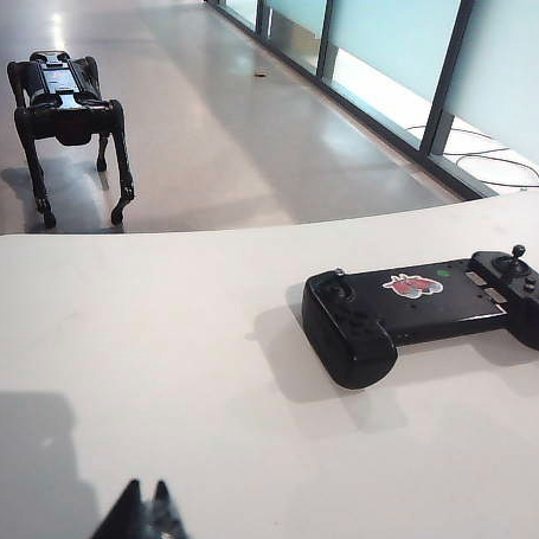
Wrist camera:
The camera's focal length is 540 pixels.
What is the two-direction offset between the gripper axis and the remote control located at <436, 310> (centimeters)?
Shift 20 centimeters to the right and 16 centimeters down.
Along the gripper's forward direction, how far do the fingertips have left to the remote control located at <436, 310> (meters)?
It's 0.32 meters.
